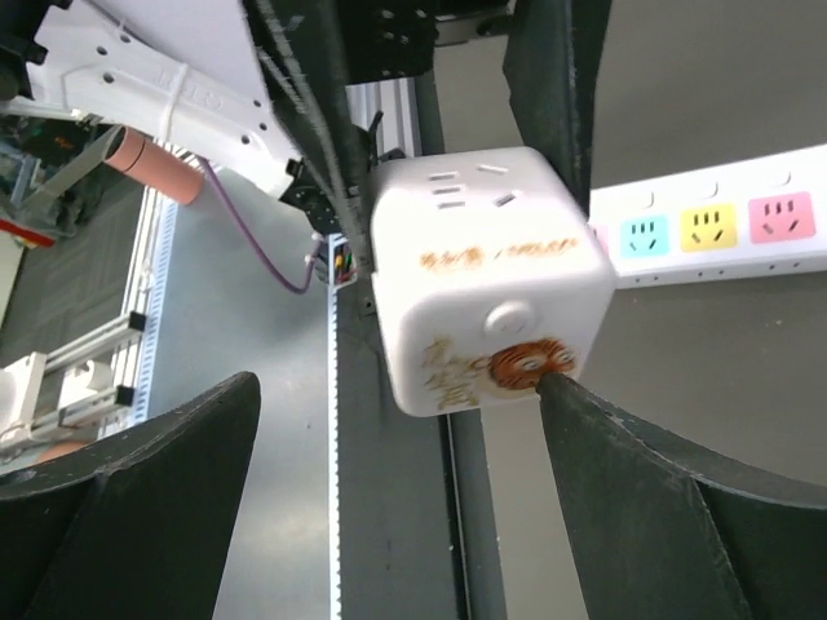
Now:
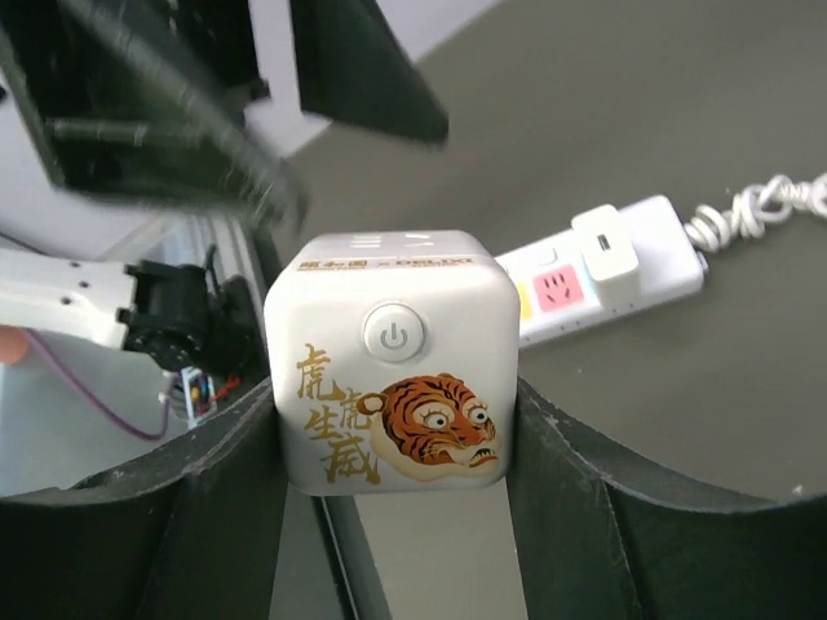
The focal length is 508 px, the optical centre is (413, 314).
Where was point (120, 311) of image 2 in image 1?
[291, 163]
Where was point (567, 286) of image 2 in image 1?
[796, 217]
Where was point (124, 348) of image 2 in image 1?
[284, 200]
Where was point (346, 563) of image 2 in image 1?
[459, 456]
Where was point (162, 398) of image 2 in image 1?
[308, 260]
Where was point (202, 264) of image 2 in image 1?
[367, 129]
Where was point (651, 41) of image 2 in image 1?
out of view
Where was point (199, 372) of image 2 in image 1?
[345, 241]
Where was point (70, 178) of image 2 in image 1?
moved
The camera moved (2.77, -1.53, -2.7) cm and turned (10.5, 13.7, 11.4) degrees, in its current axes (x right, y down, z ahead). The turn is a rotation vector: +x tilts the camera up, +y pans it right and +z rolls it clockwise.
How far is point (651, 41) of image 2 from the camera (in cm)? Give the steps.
Same point in image 1: out of view, so can't triangulate
Depth: about 49.2 cm
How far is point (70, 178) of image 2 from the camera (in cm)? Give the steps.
Same point in image 1: it moved, so can't triangulate
Depth: about 15.2 cm
